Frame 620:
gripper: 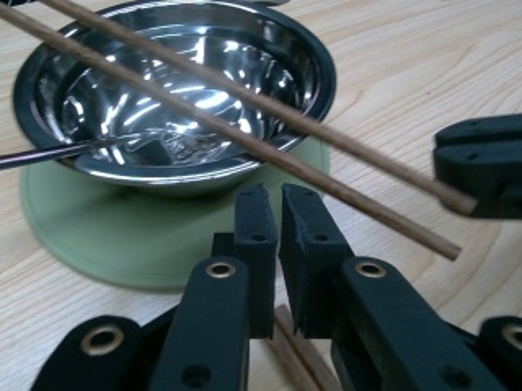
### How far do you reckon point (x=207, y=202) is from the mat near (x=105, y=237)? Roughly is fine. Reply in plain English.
Best guess: 5cm.

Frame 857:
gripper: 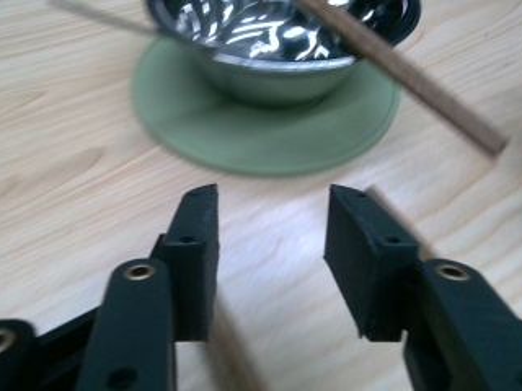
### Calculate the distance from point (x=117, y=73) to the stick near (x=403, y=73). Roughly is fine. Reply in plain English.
approx 17cm

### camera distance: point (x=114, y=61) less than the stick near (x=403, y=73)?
no

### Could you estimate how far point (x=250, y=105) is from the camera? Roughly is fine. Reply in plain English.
I'd say 19cm.

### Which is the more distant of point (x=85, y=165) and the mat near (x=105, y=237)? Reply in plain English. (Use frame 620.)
The more distant is the mat near (x=105, y=237).

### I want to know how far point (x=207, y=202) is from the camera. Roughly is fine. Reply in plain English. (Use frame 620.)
Roughly 17cm.

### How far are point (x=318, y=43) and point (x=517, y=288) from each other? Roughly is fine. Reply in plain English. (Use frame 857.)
The distance is about 17cm.

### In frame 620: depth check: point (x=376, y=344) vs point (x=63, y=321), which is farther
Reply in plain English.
Point (x=63, y=321) is farther.

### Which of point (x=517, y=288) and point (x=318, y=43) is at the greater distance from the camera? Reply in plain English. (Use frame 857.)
Point (x=318, y=43) is farther.

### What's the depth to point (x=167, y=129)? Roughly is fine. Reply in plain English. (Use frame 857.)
Roughly 19cm from the viewpoint.

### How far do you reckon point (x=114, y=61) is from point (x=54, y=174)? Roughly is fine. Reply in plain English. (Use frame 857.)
About 10cm.

